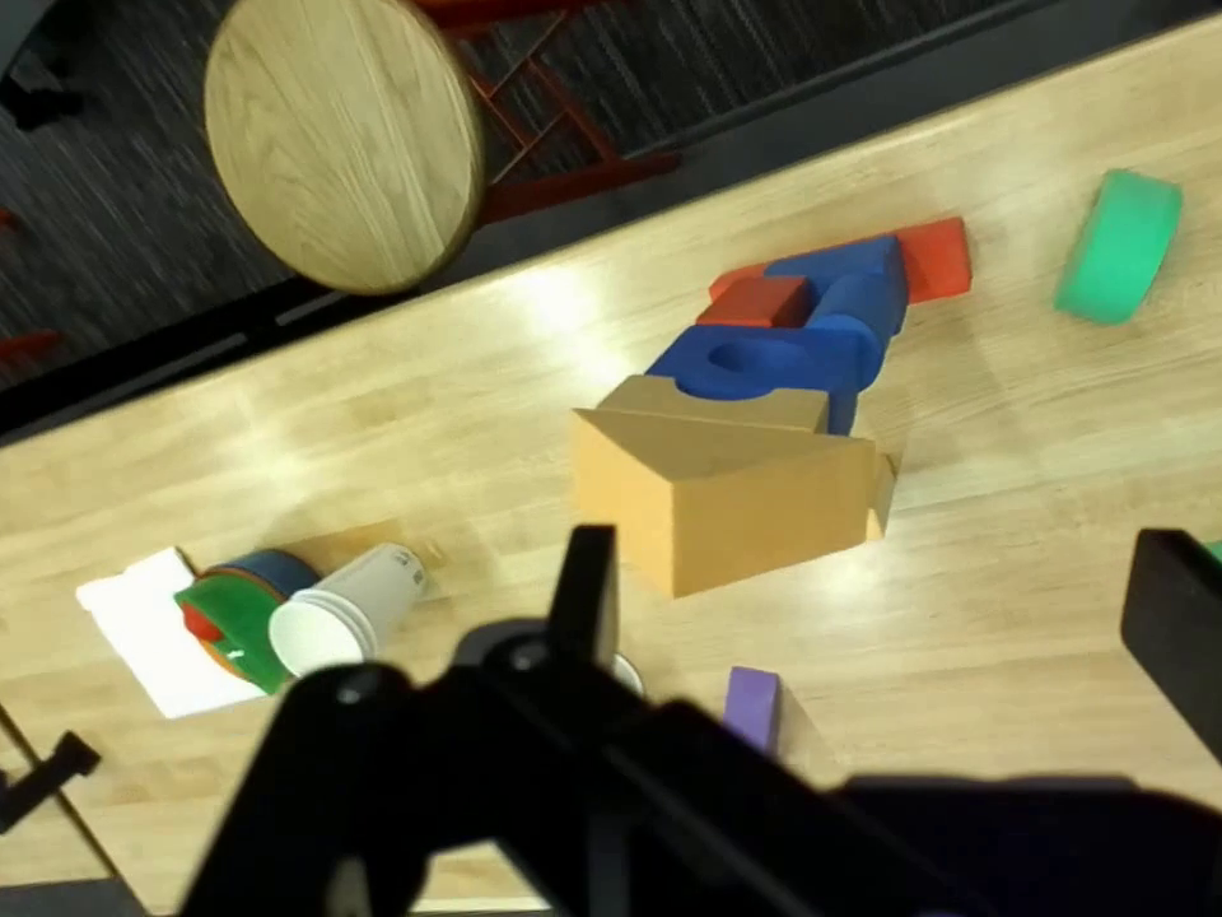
A graduated filter darkens the photo progressively toward its bottom edge. Which of the long orange block at (932,240) or the orange triangular block at (733,501) gets darkened more? the orange triangular block
Which side of the orange triangular block at (733,501), right or left in the image, would need padding to protect it from a sideways knock against the long orange block at (932,240)? right
Excluding the object nearer the left edge of the view, which one remains, the orange triangular block at (733,501) or the long orange block at (932,240)? the long orange block
If an ultrasonic sensor beside the lens pinged both, which echo would return first: the wedge-shaped orange block at (761,301) or the purple block at (756,685)? the wedge-shaped orange block
To get the orange triangular block at (733,501) sharp after focusing on the long orange block at (932,240), would the focus have to move farther out? no
